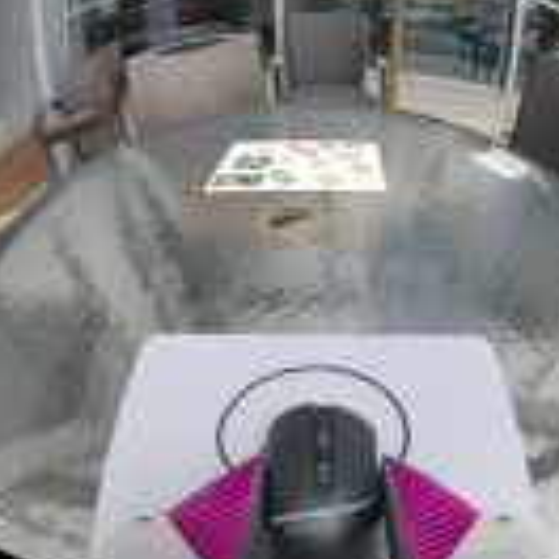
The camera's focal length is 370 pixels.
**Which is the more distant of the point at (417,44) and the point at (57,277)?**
point at (417,44)

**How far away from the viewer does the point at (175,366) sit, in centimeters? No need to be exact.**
25

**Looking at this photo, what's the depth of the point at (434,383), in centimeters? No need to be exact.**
22

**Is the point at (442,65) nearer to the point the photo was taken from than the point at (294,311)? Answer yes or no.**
no

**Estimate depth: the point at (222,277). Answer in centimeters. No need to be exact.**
32

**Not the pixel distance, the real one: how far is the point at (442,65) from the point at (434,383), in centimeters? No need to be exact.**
305

